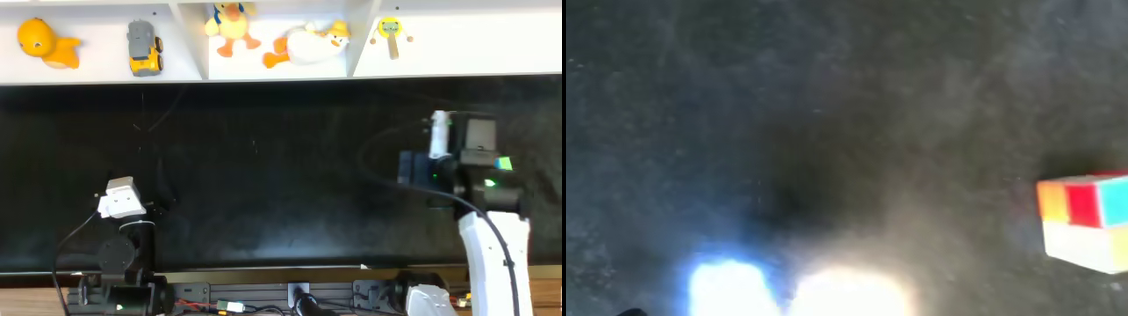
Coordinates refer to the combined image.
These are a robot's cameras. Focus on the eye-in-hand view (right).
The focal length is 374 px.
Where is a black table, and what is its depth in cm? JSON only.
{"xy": [809, 111], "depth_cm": 23.1}
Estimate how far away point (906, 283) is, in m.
0.241
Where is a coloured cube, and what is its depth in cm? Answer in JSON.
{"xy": [1115, 219], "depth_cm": 19.9}
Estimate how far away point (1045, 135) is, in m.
0.245
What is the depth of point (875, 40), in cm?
23.2
